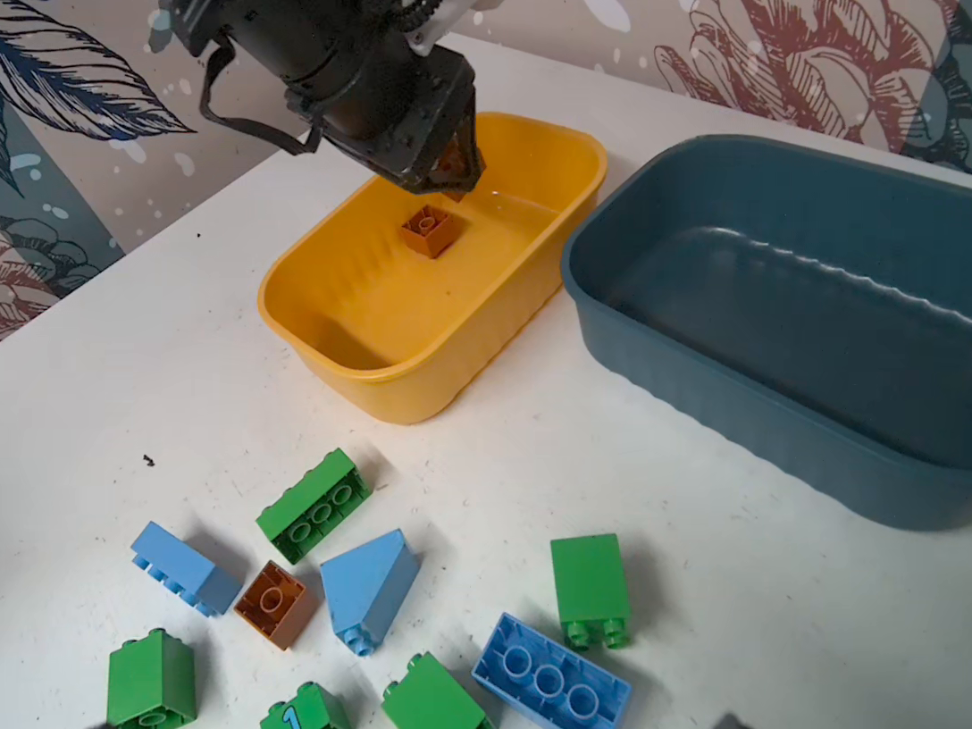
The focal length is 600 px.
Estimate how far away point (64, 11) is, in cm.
56.8
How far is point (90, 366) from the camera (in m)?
0.54
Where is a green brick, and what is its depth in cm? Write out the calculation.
Position in the image: (332, 490)
Edges: (272, 543), (355, 470)
Size in the image = √((355 - 272)² + (543 - 470)²) = 111 px
Actual size ≈ 6.3 cm
Depth = focal length · actual size / size in the image = 600 · 6.3 / 111 = 34.1 cm
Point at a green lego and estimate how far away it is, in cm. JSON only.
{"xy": [433, 709], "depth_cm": 26.7}
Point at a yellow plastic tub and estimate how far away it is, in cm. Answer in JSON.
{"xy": [398, 322], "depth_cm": 45.8}
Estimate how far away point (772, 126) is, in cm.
47.0
